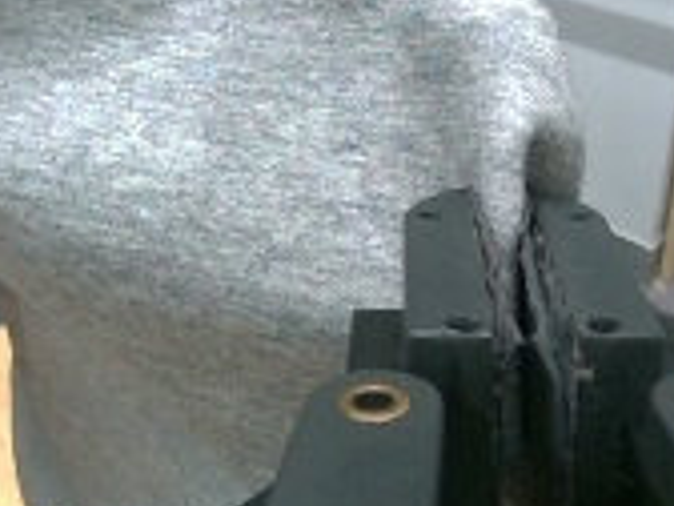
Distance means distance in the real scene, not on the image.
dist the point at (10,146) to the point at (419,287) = 9 cm
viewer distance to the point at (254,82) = 14 cm
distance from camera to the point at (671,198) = 143 cm
